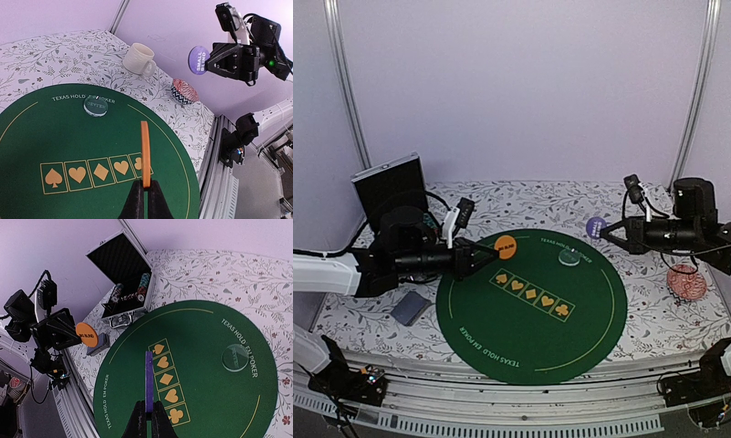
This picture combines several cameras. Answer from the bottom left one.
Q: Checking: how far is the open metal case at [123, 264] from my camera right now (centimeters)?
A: 60.1 cm
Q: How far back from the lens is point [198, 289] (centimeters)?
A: 46.2 cm
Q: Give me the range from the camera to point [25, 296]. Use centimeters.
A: 27.2 cm
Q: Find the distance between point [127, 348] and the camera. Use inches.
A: 18.5 in
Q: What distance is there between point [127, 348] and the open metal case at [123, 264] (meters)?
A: 0.352 m
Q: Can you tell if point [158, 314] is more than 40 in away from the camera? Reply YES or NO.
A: NO
